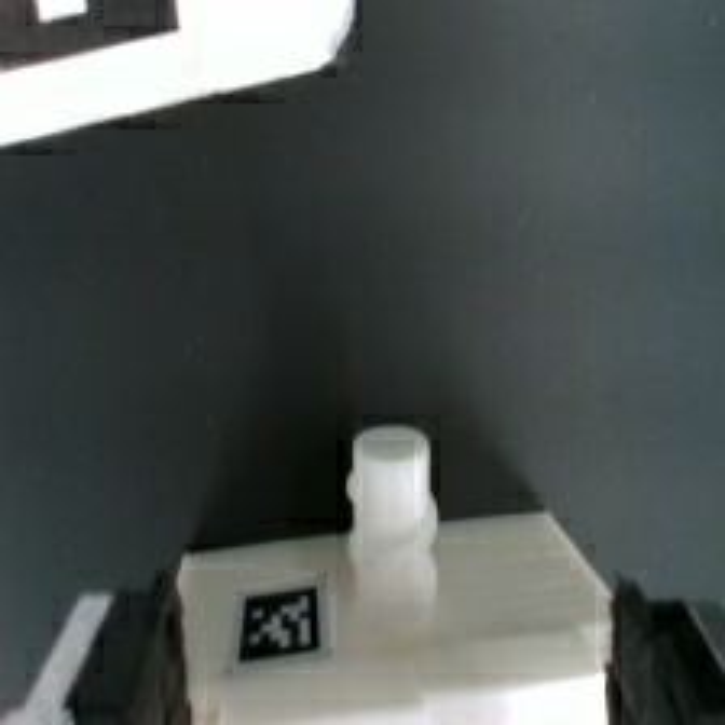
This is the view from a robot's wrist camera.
Q: From this vantage point, how far off is the surface at 322,279 (cm)? Round it.
A: 16 cm
Q: Point to a peg, then give the depth in cm.
A: 390,503, 13 cm
Q: How far does the surface at 241,224 lie from the point of view of this shot (cm)? Round it.
A: 15 cm
